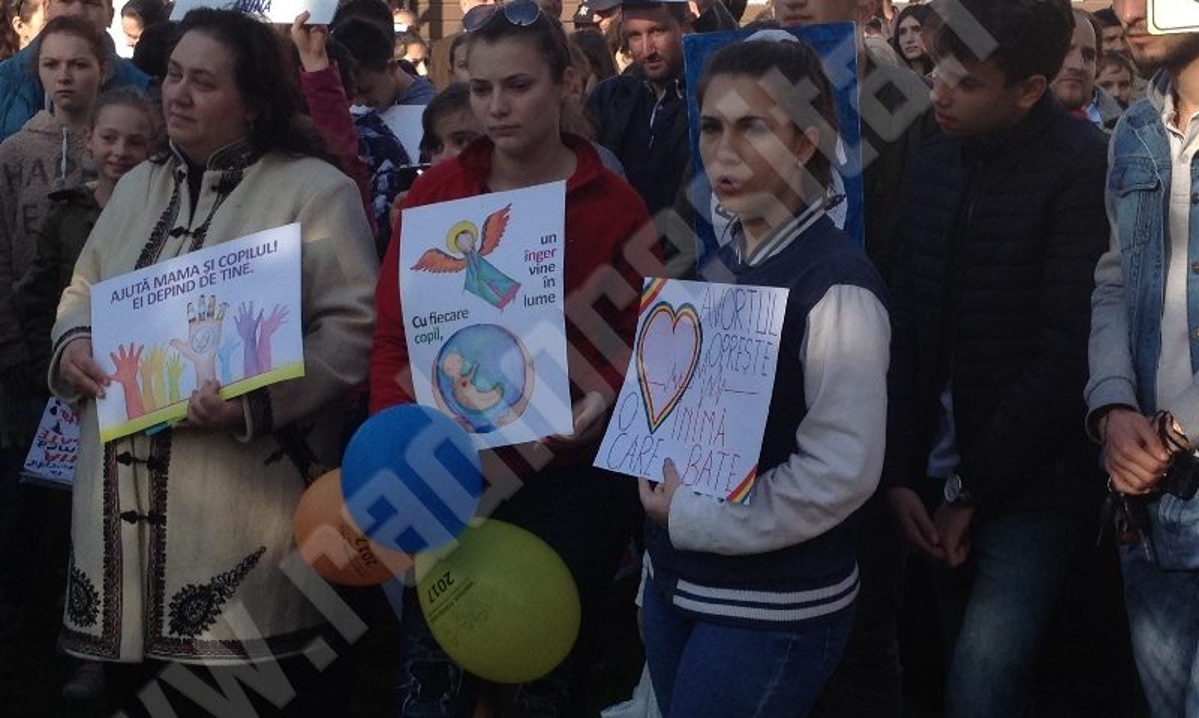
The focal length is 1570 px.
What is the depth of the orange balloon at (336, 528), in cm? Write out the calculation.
Opposite edges: (318, 477), (403, 578)
Physical span ≈ 28.4 cm
Apparent span = √((403 - 318)² + (578 - 477)²) = 132 px
Distance = focal length · physical span / apparent span = 1570 · 28.4 / 132 = 337.8 cm
